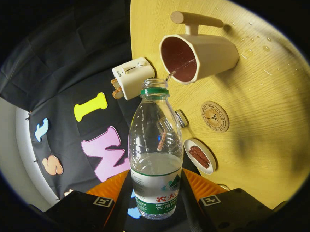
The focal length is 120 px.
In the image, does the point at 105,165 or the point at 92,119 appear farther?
the point at 92,119

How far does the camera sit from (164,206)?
0.09m

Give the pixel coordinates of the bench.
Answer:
(268, 140)

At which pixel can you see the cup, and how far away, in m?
[199, 57], 0.094 m

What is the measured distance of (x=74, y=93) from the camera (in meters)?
0.78

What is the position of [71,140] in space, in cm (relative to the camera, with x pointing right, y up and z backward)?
(-60.5, -18.4, -65.3)

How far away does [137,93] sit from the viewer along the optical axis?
52.9 centimetres

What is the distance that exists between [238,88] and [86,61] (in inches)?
38.86

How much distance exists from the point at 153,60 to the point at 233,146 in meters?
0.44

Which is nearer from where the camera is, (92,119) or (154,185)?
(154,185)

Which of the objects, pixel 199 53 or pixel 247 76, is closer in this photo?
pixel 199 53

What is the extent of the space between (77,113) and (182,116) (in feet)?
2.43

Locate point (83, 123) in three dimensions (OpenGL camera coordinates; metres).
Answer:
(-0.492, -0.048, -0.694)

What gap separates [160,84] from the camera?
0.11 m

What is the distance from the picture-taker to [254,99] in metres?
0.14

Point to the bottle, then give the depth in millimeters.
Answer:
(155, 147), 99 millimeters

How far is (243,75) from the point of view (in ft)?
0.45

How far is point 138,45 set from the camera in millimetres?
443

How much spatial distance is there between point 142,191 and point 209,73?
171 millimetres

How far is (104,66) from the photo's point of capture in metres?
0.84
